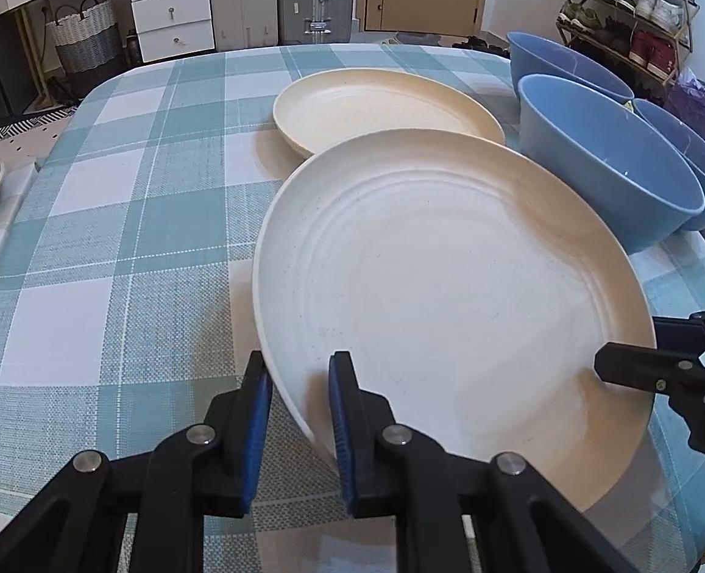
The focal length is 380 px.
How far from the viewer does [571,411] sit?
16.0 cm

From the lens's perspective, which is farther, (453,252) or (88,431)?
(453,252)

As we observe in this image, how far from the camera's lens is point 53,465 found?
4.78 inches

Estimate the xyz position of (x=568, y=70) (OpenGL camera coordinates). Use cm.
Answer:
(30.4, 27.9, -38.1)

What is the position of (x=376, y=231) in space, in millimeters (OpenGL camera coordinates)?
(12, 28, -191)

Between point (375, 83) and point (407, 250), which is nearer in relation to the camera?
point (407, 250)

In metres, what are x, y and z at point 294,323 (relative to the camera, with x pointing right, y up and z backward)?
(-0.023, -0.015, -0.146)

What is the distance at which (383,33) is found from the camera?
1958 mm

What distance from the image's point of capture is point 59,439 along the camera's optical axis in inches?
5.13

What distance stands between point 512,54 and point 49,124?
176.0 centimetres

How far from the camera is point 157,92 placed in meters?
0.354

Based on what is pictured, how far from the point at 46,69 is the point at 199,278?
219.7cm

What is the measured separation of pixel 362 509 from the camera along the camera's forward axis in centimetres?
6.9

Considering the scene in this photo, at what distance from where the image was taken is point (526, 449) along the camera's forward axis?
148 millimetres

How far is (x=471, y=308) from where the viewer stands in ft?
0.615

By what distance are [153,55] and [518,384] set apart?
5.994ft

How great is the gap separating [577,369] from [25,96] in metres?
2.235

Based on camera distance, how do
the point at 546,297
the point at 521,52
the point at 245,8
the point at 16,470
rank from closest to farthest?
the point at 16,470, the point at 546,297, the point at 521,52, the point at 245,8

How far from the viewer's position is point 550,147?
199 millimetres

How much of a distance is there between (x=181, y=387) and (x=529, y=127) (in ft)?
0.849

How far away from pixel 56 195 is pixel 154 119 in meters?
0.132

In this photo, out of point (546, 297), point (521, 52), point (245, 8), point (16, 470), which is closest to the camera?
point (16, 470)
